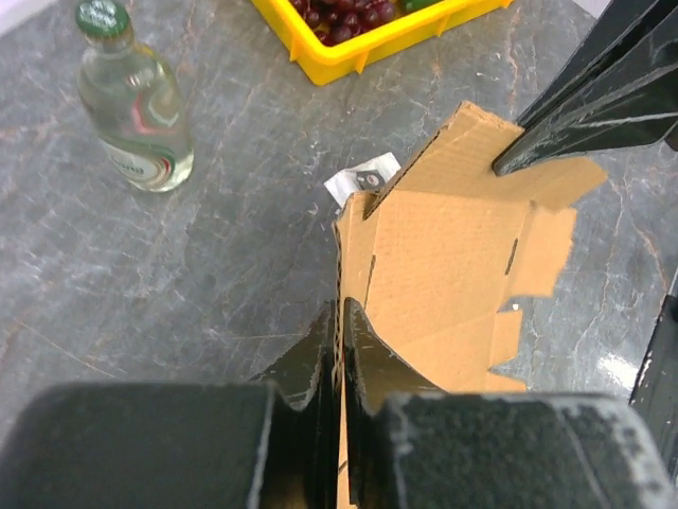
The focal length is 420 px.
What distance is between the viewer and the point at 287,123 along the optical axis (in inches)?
16.71

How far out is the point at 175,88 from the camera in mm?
292

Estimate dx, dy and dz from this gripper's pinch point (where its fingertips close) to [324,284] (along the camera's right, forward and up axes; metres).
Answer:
(-0.017, 0.234, -0.007)

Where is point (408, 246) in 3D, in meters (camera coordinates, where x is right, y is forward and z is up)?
(0.032, 0.211, 0.005)

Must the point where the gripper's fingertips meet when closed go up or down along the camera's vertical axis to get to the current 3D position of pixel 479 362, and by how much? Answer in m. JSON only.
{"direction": "down", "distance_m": 0.067}

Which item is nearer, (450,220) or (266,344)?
(450,220)

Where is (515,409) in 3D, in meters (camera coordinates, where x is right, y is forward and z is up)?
(0.013, 0.032, -0.012)

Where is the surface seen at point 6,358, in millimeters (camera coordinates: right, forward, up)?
(-255, 309, -78)

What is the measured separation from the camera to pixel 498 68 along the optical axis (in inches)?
20.39

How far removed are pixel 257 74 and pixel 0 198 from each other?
258 millimetres

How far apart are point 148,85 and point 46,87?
0.190m

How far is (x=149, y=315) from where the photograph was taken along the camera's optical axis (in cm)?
34.1

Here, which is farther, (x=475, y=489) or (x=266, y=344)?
(x=266, y=344)

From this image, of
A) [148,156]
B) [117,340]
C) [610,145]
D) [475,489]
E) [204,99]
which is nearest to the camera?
[475,489]

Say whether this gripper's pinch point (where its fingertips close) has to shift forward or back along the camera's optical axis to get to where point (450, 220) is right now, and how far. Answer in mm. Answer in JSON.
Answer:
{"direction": "forward", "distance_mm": 84}

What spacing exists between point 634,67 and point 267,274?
29.5 centimetres

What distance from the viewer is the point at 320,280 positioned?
383 millimetres

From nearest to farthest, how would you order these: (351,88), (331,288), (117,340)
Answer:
(117,340)
(331,288)
(351,88)

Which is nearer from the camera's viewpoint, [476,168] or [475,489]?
[475,489]

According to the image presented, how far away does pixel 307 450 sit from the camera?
2.01 inches

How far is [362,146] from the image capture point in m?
0.437

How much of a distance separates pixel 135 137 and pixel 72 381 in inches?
7.52

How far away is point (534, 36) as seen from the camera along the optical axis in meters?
0.552

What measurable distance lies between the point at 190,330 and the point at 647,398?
1.495ft

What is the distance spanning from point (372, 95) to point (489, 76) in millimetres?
163

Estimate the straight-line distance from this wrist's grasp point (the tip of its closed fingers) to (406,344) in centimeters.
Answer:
10.5

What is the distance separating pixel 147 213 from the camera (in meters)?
0.365
